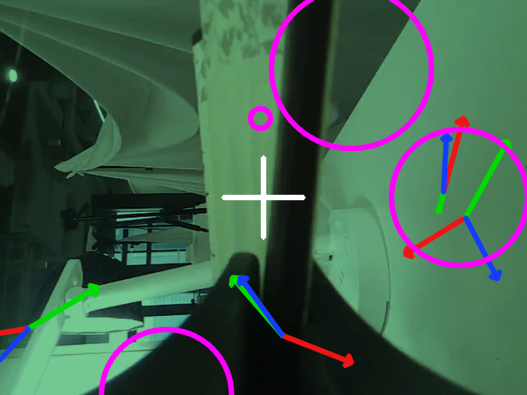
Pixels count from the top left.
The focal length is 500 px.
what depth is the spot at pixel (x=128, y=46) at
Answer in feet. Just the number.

5.5

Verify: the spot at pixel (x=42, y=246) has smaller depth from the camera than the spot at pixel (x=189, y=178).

No.

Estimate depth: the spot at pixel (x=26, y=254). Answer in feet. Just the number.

16.0

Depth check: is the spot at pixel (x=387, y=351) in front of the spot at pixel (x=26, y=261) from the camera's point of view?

Yes.

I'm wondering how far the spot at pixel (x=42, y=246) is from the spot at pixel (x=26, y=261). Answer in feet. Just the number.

0.8

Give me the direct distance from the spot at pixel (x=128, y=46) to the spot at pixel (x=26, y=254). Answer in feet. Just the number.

12.6

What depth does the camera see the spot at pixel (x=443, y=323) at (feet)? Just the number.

1.3

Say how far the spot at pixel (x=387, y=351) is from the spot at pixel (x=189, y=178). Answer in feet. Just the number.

8.6

